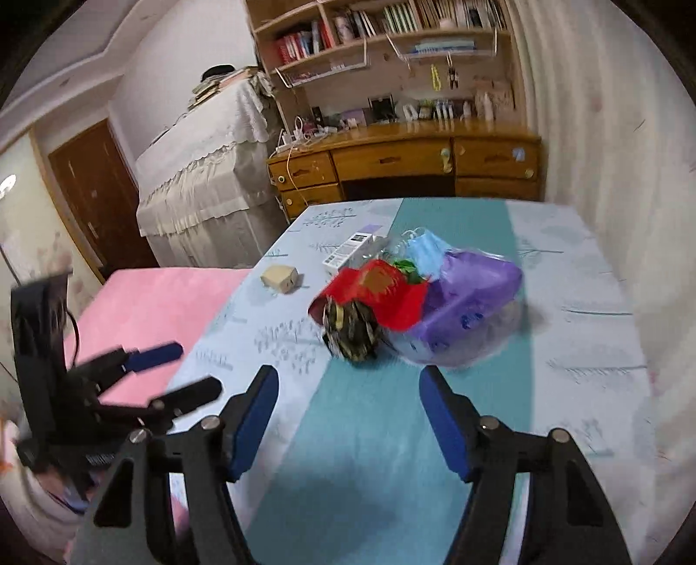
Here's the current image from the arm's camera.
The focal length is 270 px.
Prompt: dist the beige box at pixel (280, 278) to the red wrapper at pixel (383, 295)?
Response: 19.8 cm.

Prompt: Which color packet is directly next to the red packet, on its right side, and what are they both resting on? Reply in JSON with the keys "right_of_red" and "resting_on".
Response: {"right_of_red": "purple packet", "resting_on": "table"}

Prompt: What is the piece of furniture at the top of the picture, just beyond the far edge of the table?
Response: A wooden desk with drawers and shelves

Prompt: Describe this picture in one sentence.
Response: A gripper with black and blue fingers reaches over a table holding a pile of colorful packets and small boxes, with a wooden desk and bookshelves behind it and another gripper at the left.

